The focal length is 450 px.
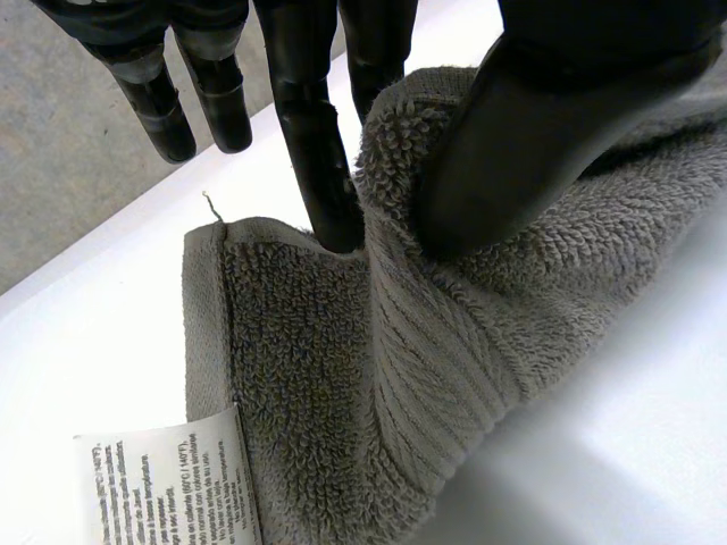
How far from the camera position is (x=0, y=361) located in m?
0.452

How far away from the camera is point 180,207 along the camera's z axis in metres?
0.568

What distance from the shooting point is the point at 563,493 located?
0.616ft

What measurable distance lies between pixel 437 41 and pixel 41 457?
2.132 feet

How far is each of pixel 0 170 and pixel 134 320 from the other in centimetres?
39.7

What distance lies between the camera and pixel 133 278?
460 millimetres

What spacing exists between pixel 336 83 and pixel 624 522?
64.5 cm

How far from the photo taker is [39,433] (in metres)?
0.342

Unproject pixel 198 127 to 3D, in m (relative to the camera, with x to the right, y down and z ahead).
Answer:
(-0.267, -0.238, 0.711)

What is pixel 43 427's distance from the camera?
344mm

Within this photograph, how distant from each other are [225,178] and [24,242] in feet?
1.089

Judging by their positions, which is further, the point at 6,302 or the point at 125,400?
the point at 6,302

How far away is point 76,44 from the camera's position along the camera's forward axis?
1.968ft

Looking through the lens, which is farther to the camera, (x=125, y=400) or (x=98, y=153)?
(x=98, y=153)

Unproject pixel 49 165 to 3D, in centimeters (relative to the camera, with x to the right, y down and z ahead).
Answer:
(-44.8, -15.8, 62.8)

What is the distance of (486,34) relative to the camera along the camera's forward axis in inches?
22.77

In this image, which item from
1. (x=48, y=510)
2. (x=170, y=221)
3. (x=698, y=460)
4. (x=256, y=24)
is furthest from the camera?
(x=256, y=24)
